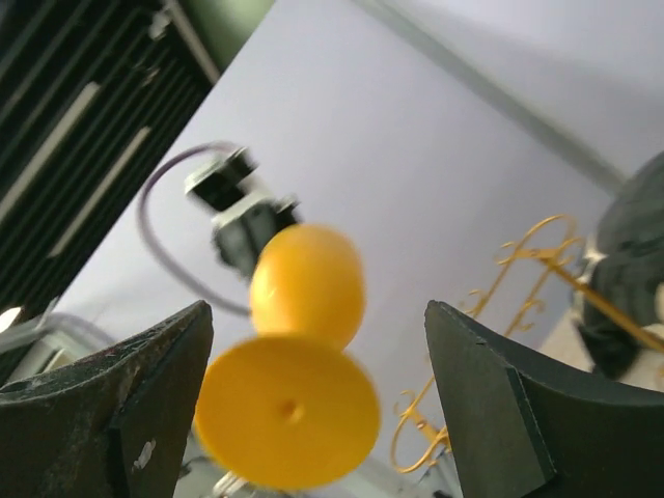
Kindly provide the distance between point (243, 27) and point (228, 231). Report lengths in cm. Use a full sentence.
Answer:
Measured point to point, point (243, 27) and point (228, 231) are 222.8 cm apart.
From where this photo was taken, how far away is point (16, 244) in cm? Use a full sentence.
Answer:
Looking through the camera, point (16, 244) is about 241.1 cm away.
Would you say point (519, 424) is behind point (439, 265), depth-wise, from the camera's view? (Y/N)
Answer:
N
